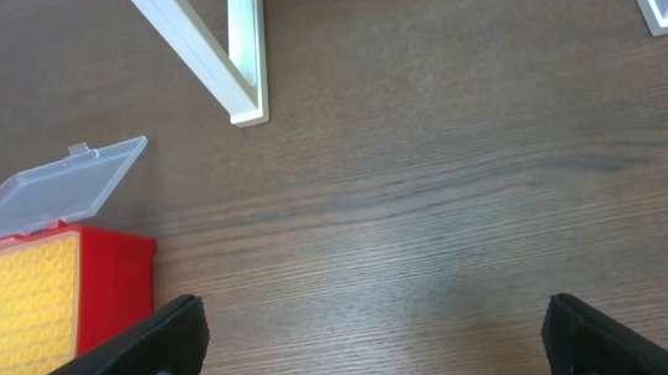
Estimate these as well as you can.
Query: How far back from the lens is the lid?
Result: About 31.9 cm
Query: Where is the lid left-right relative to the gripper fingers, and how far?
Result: 25.6 cm to the left
